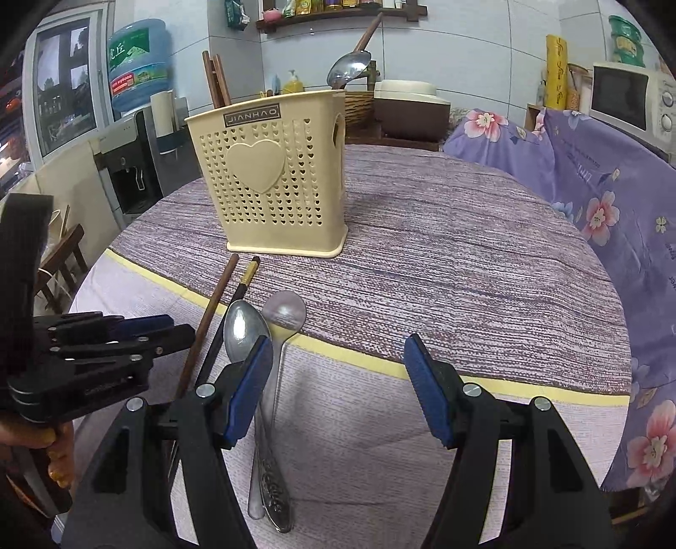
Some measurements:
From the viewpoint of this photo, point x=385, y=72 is 89 cm away.
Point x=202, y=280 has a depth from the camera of 24 cm.
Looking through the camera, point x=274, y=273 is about 24 cm away.
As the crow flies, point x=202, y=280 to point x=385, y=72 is 116 cm.
